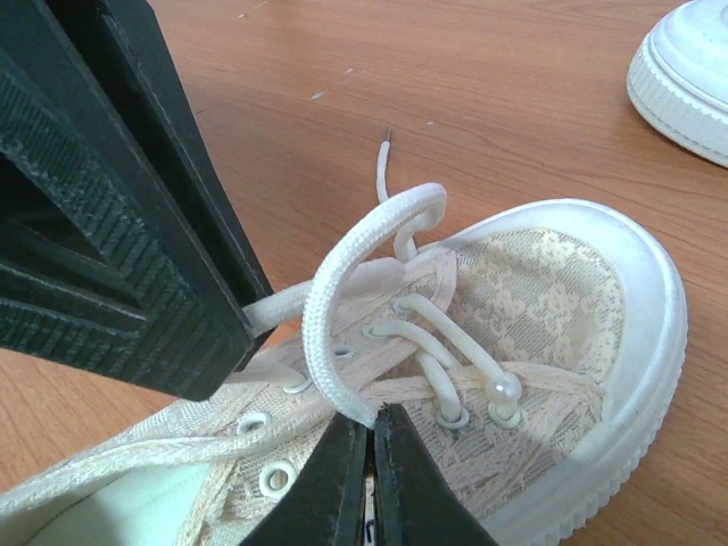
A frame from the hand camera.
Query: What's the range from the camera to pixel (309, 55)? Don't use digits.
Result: thirty-nine centimetres
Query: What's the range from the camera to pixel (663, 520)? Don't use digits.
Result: fourteen centimetres
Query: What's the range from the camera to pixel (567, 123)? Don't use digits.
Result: twenty-seven centimetres
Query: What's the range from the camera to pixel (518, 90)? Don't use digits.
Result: thirty centimetres
